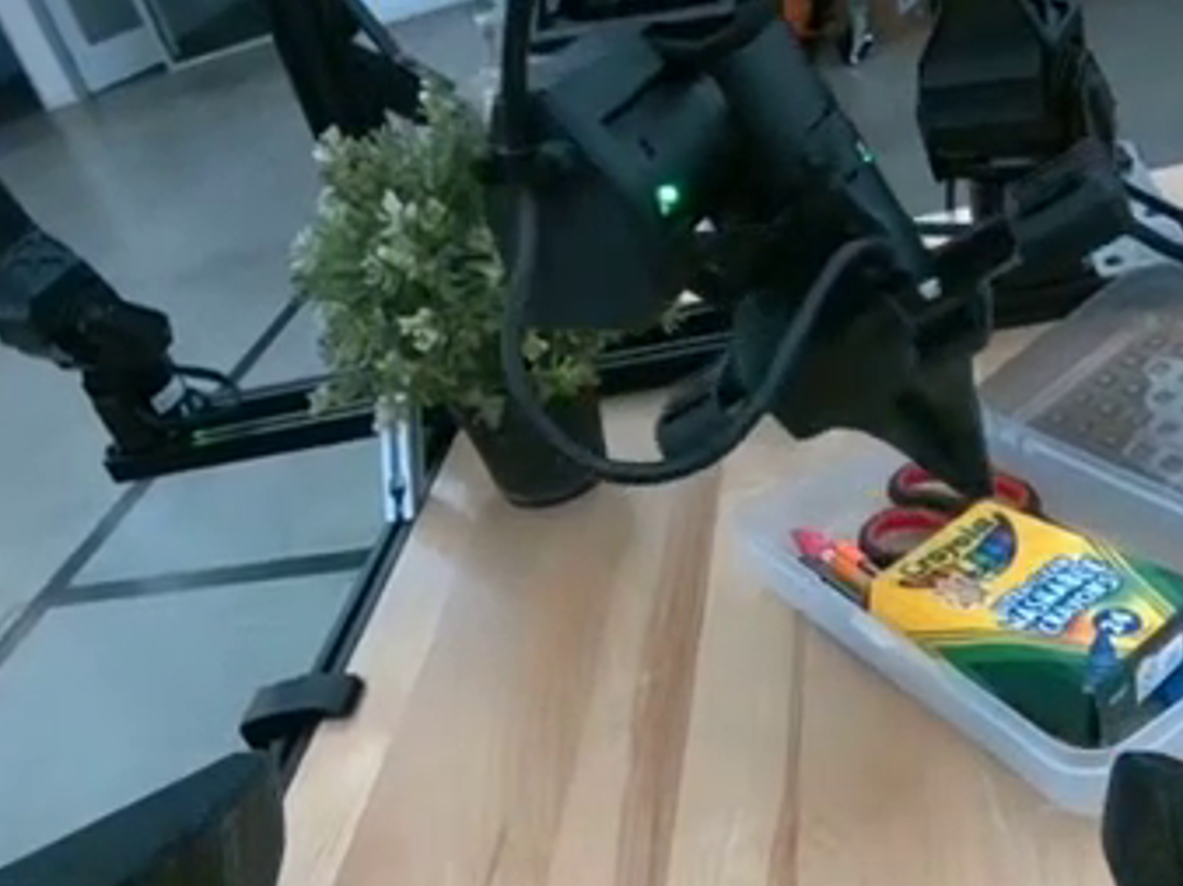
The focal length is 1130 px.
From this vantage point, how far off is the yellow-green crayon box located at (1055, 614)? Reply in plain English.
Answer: The yellow-green crayon box located at (1055, 614) is at a depth of 398mm.
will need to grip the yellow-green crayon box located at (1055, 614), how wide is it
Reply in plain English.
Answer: To fit around the yellow-green crayon box located at (1055, 614), the fingers should spread 98mm.
